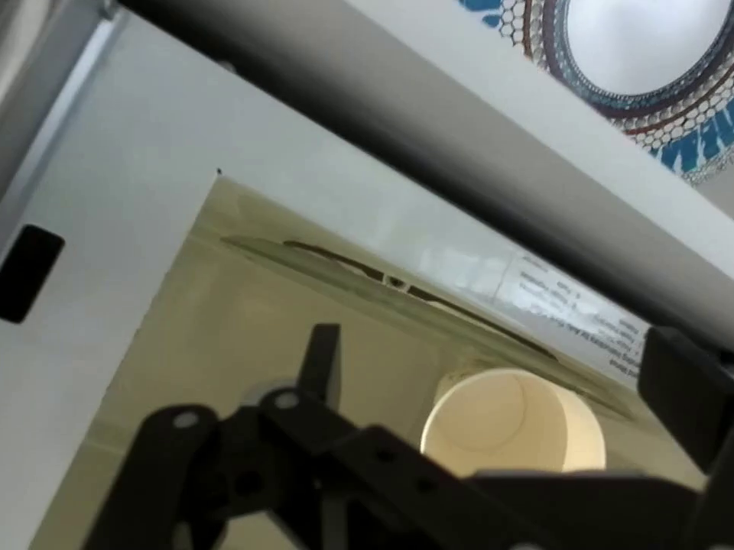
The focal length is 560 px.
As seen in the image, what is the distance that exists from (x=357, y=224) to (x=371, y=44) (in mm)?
62

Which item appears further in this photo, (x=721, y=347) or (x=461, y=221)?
(x=721, y=347)

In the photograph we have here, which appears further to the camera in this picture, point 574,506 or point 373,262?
point 373,262

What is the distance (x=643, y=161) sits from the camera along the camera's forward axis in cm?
17.7

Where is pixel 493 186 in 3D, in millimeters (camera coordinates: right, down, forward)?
(48, -34, 212)

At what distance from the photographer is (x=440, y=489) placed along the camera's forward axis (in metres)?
0.08

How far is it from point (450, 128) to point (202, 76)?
0.253 feet

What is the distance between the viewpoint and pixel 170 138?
0.549ft

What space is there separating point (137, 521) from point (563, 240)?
0.20m

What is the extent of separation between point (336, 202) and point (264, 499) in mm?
102

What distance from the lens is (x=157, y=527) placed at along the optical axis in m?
0.08

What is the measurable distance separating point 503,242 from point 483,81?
7.8 centimetres

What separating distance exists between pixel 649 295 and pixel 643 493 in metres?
0.20

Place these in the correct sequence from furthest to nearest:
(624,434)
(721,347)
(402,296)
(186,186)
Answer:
(624,434) → (721,347) → (402,296) → (186,186)

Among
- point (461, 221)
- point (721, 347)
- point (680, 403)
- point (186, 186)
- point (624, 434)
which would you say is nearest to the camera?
point (680, 403)

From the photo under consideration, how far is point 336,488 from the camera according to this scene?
0.09 m

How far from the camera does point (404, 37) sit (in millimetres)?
142

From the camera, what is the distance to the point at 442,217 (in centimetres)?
20.4

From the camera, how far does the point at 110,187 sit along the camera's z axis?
6.49 inches

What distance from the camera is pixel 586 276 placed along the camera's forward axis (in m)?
0.28

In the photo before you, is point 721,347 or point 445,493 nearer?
point 445,493

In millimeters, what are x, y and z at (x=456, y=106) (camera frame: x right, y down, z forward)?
(26, -49, 163)

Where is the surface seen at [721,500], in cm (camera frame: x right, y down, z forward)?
(4.8, 3.1, 7.5)
